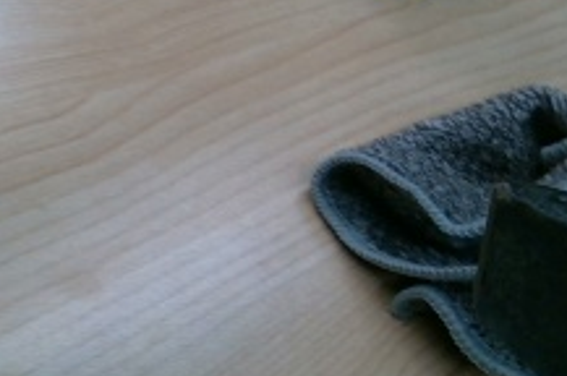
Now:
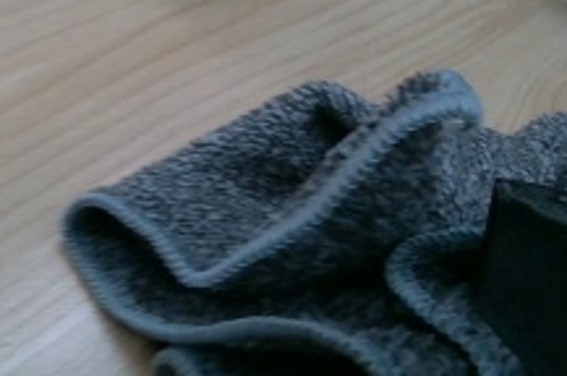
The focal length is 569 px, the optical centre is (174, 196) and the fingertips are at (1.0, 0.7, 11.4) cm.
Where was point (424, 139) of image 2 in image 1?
out of view
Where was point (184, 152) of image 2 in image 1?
[408, 133]
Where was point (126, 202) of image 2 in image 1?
[382, 162]
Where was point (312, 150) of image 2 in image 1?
[523, 145]
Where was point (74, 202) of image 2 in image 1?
[330, 157]
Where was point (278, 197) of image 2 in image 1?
[487, 182]
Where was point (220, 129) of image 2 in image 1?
[442, 117]
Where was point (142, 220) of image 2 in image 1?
[402, 178]
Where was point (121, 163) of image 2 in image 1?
[345, 137]
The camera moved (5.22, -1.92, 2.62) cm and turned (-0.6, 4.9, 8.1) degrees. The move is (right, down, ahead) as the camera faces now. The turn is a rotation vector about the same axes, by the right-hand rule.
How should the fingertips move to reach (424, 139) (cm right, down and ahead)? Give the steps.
Same point in image 1: out of view, so can't triangulate
Estimated depth ≈ 10.5 cm
Right of the camera = (x - centre x) × depth / focal length = (424 - 174) × 10.5 / 569 = 4.6 cm
Down from the camera = (y - centre y) × depth / focal length = (139 - 196) × 10.5 / 569 = -1.1 cm
Offset = (right, down, depth) - fingertips = (4.6, -1.1, 10.5) - (1.0, 0.7, 11.4) = (3.6, -1.8, -0.9) cm
Would the fingertips close on that exact spot? no
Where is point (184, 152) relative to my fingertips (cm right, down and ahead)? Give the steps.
Same point in image 1: (408, 133)
Lens distortion: small
Without the rotation = (408, 133) rotated by (0.6, -4.9, -8.1) degrees = (342, 101)
Parallax in x = 342 - 184 = 158 px
Pixels from centre = 342 - 174 = 168 px
Depth = (focal length × move right - pixels from centre × move ahead) / parallax = (569 × 5.22 - 168 × 2.62) / 158 = (2970.18 - 440.16) / 158 = 2530.02 / 158 = 16.0 cm
Right of the camera = (x - centre x) × depth / focal length = (184 - 174) × 16.0 / 569 = 0.3 cm
Down from the camera = (y - centre y) × depth / focal length = (152 - 196) × 16.0 / 569 = -1.2 cm
Offset = (right, down, depth) - fingertips = (0.3, -1.2, 16.0) - (1.0, 0.7, 11.4) = (-0.7, -1.9, 4.6) cm
Would the fingertips close on that exact spot? no
